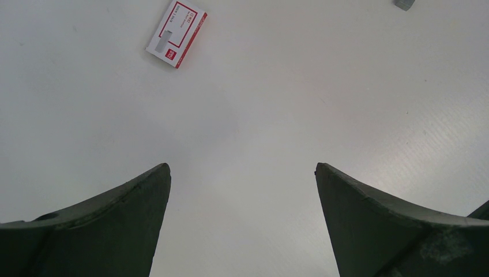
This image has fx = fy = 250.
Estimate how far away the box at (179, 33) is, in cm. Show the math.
Actual span ≈ 4.1 cm
Edge pixels: (160, 23), (193, 41)
Apparent span = sqrt((193 - 160)^2 + (41 - 23)^2) = 38 px
Distance = focal length * actual span / apparent span = 250 * 4.1 / 38 = 27.0 cm
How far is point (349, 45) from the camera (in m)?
0.262
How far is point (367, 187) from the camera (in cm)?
10.3
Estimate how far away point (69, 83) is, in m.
0.294
